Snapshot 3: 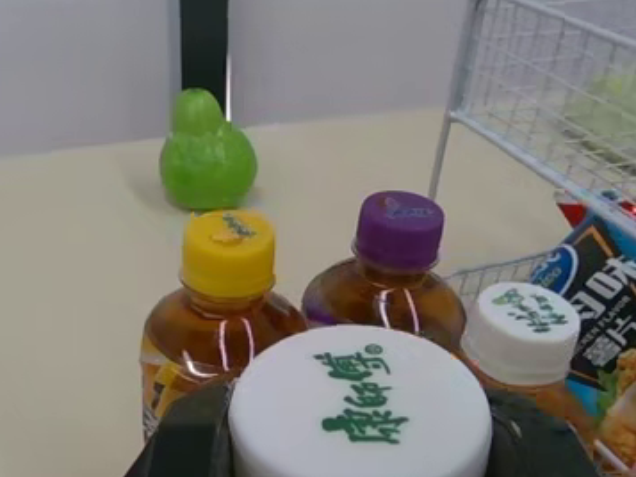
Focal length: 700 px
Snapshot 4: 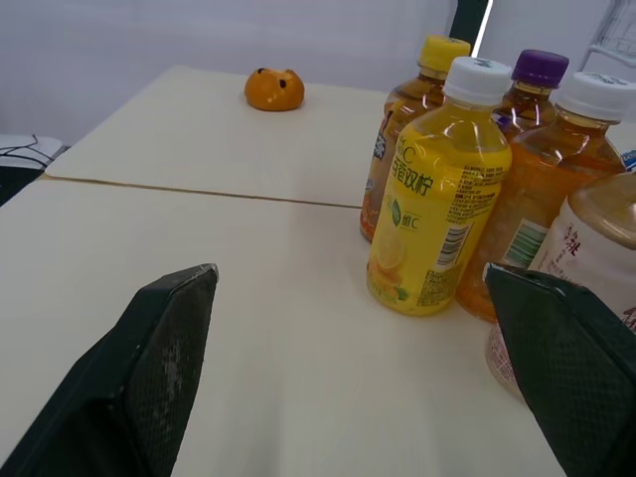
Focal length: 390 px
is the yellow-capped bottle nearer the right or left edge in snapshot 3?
left
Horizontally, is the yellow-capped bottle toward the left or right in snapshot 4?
right
